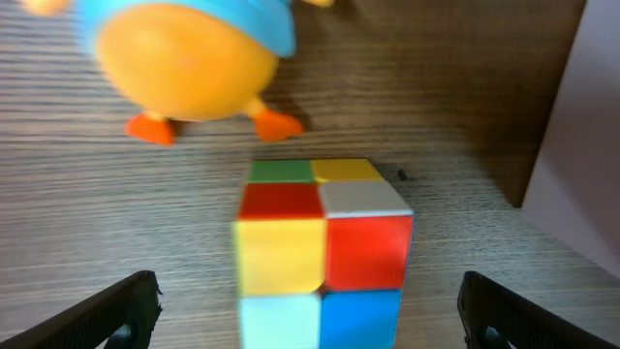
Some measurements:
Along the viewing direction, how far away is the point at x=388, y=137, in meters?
Approx. 0.130m.
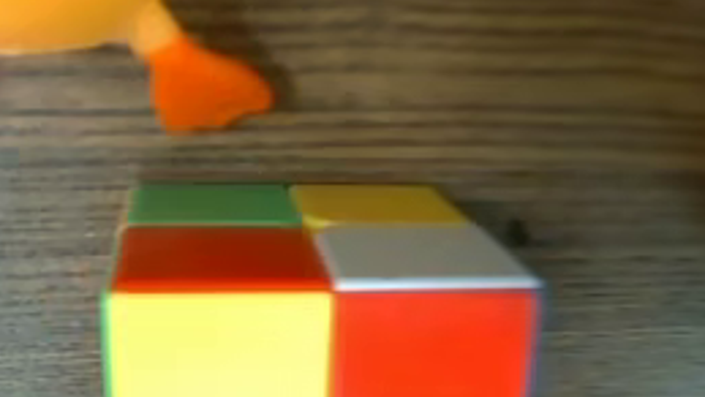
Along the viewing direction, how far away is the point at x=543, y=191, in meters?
Approx. 0.152m.
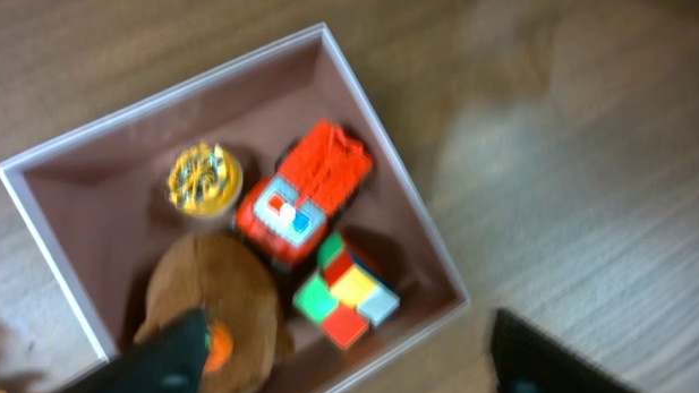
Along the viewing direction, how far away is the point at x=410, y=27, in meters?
Approx. 0.328m.
